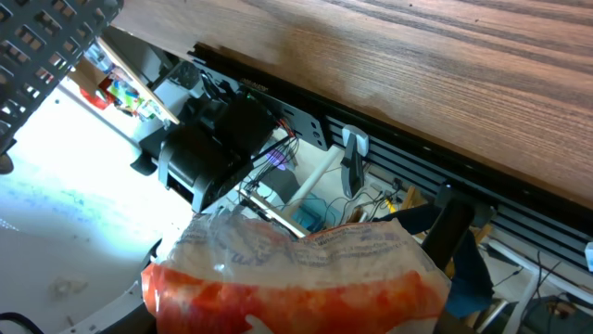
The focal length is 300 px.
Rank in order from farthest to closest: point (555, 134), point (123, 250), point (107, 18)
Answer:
point (123, 250) > point (107, 18) > point (555, 134)

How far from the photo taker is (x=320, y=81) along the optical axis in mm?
299

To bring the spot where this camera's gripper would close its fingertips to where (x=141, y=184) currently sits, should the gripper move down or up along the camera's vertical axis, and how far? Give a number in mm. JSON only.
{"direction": "down", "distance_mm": 133}

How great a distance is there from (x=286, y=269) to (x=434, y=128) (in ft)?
0.70

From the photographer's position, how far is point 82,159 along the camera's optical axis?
2.54 meters

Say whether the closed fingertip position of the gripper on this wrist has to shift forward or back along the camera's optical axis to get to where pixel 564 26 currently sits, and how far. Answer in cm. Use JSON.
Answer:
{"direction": "forward", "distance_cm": 3.7}

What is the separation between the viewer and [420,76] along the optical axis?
208 millimetres

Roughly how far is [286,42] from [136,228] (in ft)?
9.82

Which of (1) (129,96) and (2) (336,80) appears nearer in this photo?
(2) (336,80)

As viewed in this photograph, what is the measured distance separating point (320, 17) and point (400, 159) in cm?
14.3

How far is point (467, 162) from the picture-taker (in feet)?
0.80

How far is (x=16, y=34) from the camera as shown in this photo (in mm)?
289

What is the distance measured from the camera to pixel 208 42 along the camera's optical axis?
39.8cm

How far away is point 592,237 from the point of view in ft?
0.66

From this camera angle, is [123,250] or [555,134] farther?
[123,250]

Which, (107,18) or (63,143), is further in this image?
(63,143)

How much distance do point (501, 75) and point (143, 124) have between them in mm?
2934

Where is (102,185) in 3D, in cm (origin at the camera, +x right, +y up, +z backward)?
(-168.9, -16.8, -263.3)

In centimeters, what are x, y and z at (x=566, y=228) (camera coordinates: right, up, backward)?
(19.1, -4.4, -20.8)

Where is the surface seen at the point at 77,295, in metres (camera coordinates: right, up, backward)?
(-1.882, -1.125, -2.586)

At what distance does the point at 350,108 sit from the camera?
0.30 meters

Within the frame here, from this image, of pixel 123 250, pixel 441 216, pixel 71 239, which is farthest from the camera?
pixel 123 250

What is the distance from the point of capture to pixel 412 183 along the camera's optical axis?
0.30 meters

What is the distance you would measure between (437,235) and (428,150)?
72 mm

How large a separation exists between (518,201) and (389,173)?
0.12 m

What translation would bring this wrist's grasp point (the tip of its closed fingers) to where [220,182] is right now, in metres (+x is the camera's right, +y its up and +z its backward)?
(-0.075, 0.018, -0.211)

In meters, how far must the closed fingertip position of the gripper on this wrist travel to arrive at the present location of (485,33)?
0.16
